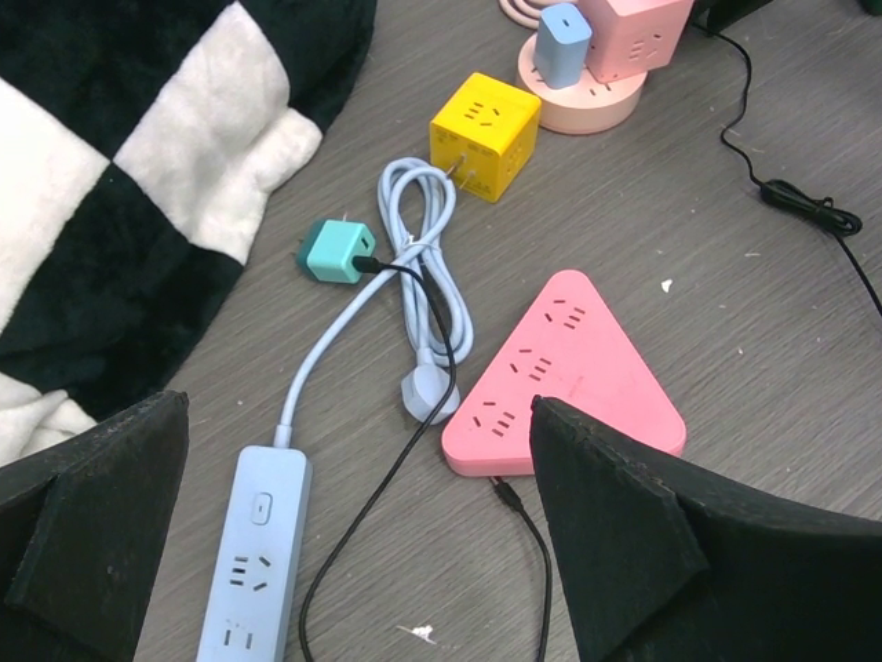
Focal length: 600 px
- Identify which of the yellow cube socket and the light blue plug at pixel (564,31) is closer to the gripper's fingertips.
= yellow cube socket
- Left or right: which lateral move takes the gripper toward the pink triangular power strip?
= right
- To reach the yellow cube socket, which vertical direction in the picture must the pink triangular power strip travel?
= up
